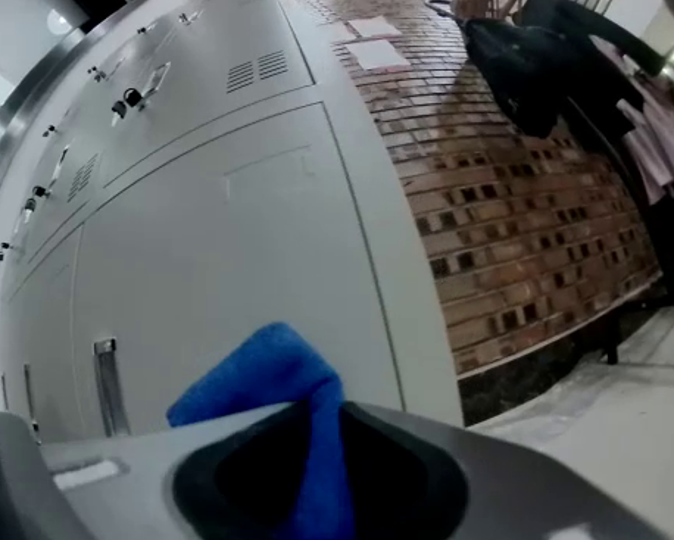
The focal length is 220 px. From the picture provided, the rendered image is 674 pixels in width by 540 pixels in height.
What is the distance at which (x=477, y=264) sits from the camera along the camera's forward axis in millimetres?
554

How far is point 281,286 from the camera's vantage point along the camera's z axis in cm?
12.4

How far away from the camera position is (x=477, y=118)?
68.8cm

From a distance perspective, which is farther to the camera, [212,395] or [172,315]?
[172,315]

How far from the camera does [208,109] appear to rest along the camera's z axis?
182 millimetres

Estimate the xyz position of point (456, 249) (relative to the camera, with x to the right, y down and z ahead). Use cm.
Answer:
(32.5, -6.0, 57.0)

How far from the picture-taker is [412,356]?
0.11 m

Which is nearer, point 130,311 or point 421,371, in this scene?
point 421,371

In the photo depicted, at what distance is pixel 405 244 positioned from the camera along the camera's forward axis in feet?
0.41

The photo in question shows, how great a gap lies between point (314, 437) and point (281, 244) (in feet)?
0.36

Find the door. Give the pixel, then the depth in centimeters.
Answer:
(236, 240), 13.6 centimeters

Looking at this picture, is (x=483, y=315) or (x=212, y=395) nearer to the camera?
(x=212, y=395)

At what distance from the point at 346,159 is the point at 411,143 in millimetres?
672

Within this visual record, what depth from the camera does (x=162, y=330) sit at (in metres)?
0.12

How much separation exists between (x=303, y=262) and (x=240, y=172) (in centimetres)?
8.8

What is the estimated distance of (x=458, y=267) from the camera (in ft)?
1.83

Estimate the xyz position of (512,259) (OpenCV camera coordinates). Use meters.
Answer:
(0.498, -0.039, 0.546)

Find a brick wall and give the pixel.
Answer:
(530, 211)

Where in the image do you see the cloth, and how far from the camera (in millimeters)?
[280, 374], 106 millimeters

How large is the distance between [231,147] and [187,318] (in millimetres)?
136
